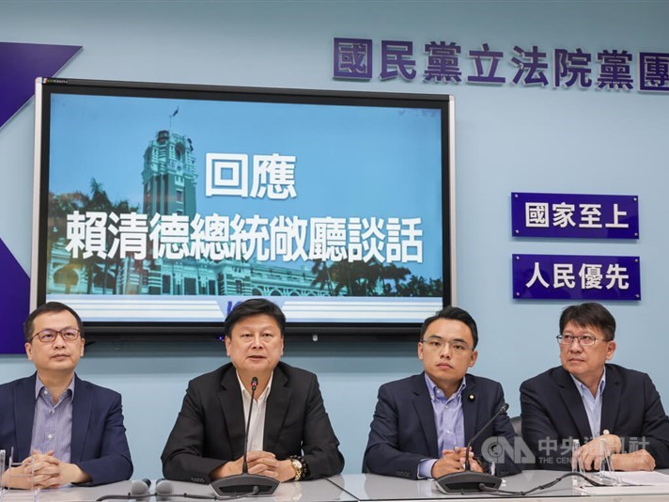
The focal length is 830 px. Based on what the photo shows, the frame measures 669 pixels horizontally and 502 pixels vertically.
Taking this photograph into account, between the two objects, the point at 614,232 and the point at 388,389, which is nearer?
the point at 388,389

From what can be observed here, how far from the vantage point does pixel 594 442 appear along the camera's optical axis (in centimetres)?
290

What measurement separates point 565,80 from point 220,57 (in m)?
1.74

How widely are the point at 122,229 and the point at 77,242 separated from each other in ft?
0.67

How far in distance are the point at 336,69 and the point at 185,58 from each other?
73 centimetres

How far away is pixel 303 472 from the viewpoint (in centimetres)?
274

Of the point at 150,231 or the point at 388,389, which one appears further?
the point at 150,231

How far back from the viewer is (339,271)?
3.89 metres

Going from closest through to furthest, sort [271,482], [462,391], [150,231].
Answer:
1. [271,482]
2. [462,391]
3. [150,231]

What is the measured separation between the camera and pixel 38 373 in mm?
2957

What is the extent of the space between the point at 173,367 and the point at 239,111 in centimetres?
123

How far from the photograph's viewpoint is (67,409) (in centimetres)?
297

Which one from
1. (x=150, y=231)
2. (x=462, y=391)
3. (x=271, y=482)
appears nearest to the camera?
(x=271, y=482)

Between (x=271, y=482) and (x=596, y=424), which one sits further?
(x=596, y=424)

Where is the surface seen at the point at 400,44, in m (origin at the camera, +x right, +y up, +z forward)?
(0.33, 1.02, 4.09)

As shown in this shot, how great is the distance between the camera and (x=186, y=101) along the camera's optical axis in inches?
151

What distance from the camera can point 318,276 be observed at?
387cm

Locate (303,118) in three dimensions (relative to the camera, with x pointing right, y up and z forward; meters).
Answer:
(-0.15, 0.63, 3.92)

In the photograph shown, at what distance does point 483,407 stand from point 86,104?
7.19 feet

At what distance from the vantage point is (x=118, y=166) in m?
3.75

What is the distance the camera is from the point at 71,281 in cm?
367

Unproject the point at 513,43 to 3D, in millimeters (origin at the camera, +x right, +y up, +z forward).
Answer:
(903, 1045, 4194)

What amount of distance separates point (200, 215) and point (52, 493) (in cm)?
165
